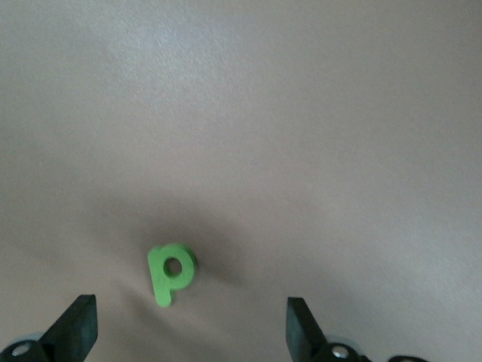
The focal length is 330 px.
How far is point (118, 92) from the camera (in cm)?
17.6
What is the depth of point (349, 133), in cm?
17.3
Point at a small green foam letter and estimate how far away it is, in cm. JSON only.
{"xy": [168, 281], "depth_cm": 17.6}
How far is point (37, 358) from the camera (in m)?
0.103
